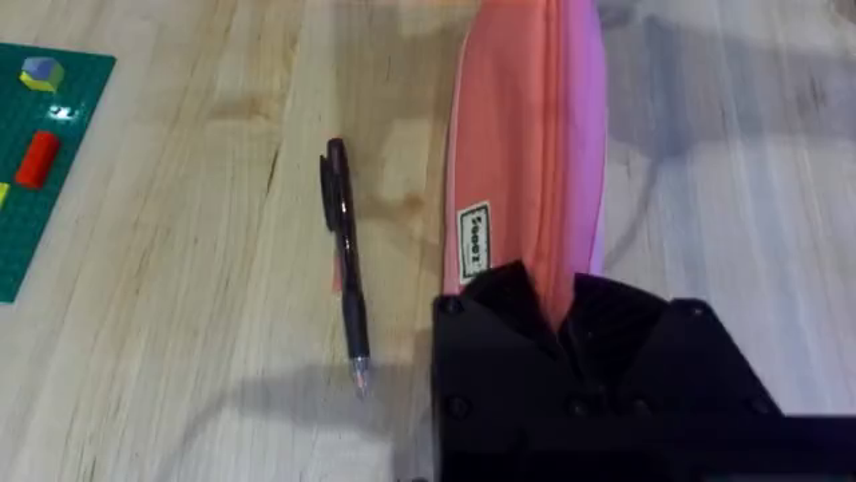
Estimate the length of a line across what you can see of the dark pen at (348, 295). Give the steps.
Actual size ≈ 14.0 cm
Opposite edges: (330, 140), (360, 388)
Apparent size = √((360 − 330)² + (388 − 140)²) = 250 px
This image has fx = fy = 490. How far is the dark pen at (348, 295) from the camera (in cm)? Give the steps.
Distance = focal length × actual size ÷ apparent size = 490 × 14.0 ÷ 250 = 27.4 cm
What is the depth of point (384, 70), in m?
0.314
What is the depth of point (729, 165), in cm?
29.6
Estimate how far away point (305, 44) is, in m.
0.319
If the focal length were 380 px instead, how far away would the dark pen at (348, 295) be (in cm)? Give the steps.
Distance = focal length × actual size ÷ apparent size = 380 × 14.0 ÷ 250 = 21.3 cm
